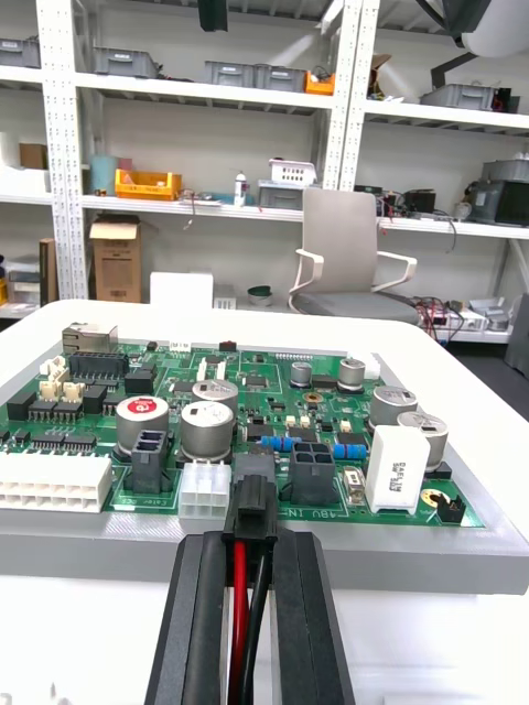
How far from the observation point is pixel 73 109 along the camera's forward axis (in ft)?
7.041

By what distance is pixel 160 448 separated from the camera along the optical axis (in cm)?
13.7

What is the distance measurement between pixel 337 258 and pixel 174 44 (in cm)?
166.5

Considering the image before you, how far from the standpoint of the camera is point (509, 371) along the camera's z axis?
264.4cm

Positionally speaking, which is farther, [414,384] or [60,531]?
[414,384]

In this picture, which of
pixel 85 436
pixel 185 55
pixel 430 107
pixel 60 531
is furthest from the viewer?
pixel 185 55

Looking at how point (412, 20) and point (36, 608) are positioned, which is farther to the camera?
point (412, 20)

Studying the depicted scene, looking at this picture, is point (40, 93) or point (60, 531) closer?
point (60, 531)

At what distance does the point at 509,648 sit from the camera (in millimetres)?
250

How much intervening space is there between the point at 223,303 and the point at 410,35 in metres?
1.994

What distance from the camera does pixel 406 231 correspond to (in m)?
2.912

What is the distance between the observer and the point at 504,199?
8.248 ft

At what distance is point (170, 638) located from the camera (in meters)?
0.079

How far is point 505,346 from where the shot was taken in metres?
3.011

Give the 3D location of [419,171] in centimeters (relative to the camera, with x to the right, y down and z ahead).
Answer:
(105.2, -119.5, 285.2)

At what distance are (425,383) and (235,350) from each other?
1.424 feet

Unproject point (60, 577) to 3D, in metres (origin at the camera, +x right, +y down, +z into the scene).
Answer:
(-0.061, 0.069, 0.130)

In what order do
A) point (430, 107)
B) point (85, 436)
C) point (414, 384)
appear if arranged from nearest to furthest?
point (85, 436) < point (414, 384) < point (430, 107)

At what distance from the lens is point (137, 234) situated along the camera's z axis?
236.8 cm

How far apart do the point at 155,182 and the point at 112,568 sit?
8.916 feet

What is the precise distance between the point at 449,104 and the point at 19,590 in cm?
278.6

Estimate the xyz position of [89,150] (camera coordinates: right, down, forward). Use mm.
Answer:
(-992, -1167, 2491)

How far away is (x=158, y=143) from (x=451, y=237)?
203.9 centimetres
